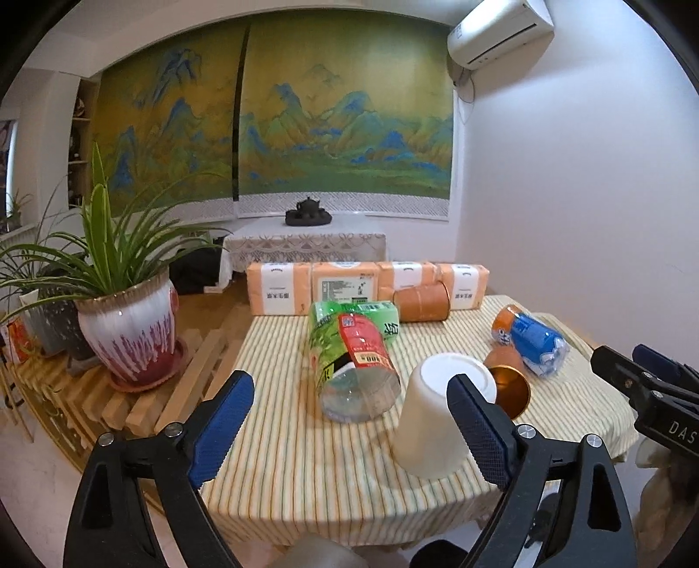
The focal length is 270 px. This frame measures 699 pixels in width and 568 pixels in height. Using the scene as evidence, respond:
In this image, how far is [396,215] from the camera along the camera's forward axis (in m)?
1.818

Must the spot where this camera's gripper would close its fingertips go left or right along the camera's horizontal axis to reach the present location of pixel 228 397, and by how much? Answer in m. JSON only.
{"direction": "left", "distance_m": 0.045}

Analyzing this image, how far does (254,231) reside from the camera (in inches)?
46.59

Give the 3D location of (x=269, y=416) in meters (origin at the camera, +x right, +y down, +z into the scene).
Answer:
(-0.088, 0.127, 0.261)

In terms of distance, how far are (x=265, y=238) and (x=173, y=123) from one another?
4.538 feet

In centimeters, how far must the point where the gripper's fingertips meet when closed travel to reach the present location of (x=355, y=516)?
14.3

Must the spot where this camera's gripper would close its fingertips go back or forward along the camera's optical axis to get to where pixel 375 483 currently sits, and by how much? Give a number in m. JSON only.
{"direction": "forward", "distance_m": 0.062}

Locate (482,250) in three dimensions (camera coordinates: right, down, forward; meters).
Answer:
(0.856, -0.313, 1.590)

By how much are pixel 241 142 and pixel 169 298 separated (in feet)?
5.475

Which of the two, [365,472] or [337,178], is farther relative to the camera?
[337,178]

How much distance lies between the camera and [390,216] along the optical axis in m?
1.817

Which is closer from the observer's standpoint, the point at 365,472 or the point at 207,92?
the point at 365,472

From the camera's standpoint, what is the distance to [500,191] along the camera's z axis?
4.339ft

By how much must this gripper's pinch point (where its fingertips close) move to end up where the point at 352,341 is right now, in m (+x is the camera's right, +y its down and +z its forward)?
(0.001, 0.008, 0.128)

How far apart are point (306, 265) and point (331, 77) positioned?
1689mm

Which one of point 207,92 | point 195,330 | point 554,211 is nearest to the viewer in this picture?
point 195,330

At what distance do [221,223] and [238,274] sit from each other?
30.56 inches

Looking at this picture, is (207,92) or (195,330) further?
(207,92)

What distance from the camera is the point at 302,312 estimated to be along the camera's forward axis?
0.470 m

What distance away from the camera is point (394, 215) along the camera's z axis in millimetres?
1817

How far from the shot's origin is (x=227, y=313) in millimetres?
1109

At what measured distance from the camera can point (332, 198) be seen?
5.698 feet

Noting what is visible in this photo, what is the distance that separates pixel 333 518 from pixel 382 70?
2131mm

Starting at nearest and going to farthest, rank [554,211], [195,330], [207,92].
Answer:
1. [195,330]
2. [554,211]
3. [207,92]

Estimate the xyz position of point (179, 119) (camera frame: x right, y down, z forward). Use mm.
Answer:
(-1234, -1284, 1315)

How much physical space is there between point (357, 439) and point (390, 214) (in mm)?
1754

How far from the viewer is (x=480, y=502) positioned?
177 mm
